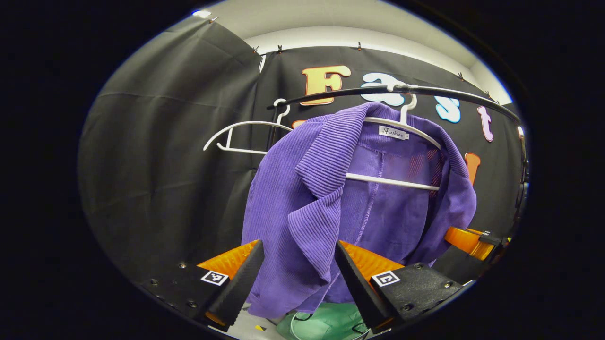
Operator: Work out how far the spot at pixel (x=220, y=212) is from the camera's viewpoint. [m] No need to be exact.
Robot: It's 0.67 m away.
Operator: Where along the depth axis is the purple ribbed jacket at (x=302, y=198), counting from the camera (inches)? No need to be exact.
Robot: 7 in, roughly.
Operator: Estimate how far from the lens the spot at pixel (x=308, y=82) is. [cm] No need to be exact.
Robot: It's 68 cm away.
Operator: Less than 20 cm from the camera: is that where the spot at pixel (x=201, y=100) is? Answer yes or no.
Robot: No
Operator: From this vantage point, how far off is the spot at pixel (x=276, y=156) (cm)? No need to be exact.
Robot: 18 cm from the camera.
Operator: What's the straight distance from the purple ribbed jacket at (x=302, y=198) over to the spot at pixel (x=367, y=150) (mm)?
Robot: Looks like 121 mm.
